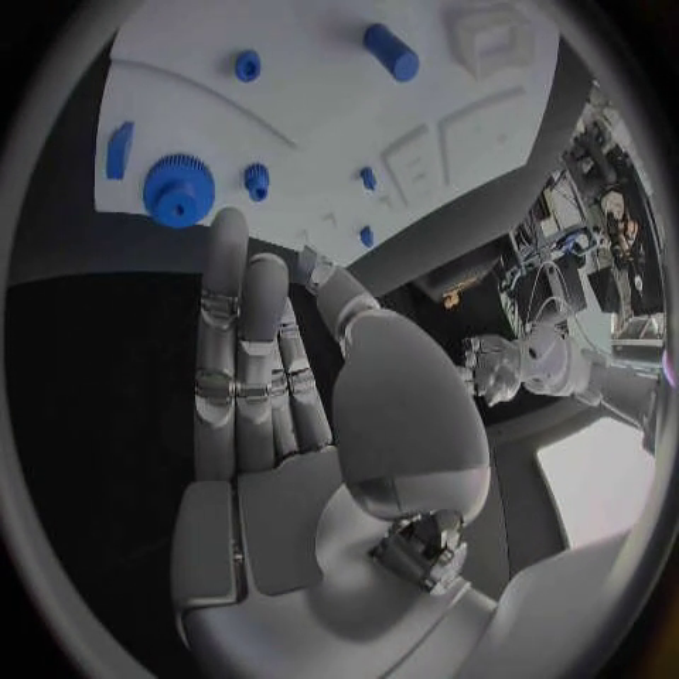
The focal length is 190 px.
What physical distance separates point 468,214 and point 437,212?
0.331ft

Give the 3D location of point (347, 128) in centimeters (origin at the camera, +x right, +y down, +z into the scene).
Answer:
(1.1, -13.8, 11.9)

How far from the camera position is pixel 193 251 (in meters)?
0.19

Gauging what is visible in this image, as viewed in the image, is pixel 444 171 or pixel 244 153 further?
pixel 444 171

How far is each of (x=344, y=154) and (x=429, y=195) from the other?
153mm

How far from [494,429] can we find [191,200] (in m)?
3.09

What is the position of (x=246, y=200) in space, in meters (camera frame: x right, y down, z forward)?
(-0.084, -0.109, 0.156)

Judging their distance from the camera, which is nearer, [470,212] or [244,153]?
[244,153]

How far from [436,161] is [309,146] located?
0.15 meters

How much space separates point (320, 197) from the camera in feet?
0.62

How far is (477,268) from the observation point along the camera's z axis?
3.456ft

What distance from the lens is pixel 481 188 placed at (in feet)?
0.76

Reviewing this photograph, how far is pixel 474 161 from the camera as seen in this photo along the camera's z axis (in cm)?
16.5

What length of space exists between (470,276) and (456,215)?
1.19 meters

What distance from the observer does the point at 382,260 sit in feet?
1.41

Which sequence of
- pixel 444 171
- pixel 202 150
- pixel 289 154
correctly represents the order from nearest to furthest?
pixel 202 150 < pixel 289 154 < pixel 444 171

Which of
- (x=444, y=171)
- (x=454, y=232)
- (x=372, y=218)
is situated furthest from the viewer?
(x=454, y=232)

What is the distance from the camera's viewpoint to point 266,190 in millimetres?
134

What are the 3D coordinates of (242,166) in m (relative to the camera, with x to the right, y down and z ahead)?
(-0.074, -0.113, 0.121)

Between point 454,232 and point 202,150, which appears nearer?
point 202,150

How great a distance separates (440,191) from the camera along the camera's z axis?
0.22 m

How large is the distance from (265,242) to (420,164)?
0.20m

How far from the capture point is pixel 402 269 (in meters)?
0.53
